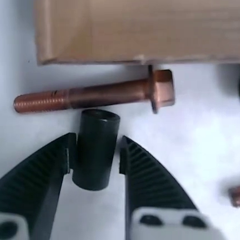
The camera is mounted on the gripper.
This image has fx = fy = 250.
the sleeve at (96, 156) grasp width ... 1.8 centimeters
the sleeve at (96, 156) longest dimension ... 3.9 centimeters
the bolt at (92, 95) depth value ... 10.8 centimeters
